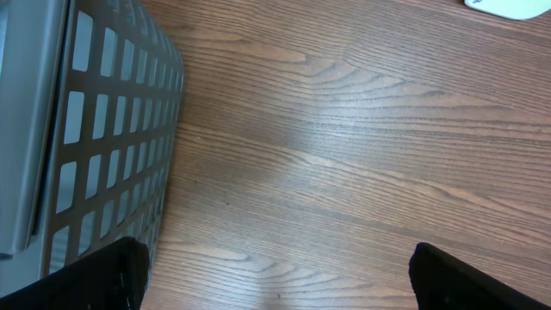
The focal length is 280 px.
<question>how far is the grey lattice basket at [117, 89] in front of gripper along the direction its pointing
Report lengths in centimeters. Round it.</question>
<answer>About 10 cm along the axis.</answer>
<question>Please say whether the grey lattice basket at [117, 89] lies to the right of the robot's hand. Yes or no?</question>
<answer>no</answer>
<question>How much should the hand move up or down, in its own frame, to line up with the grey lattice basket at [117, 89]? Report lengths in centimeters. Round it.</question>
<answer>It's 3 cm up in the gripper's frame.</answer>
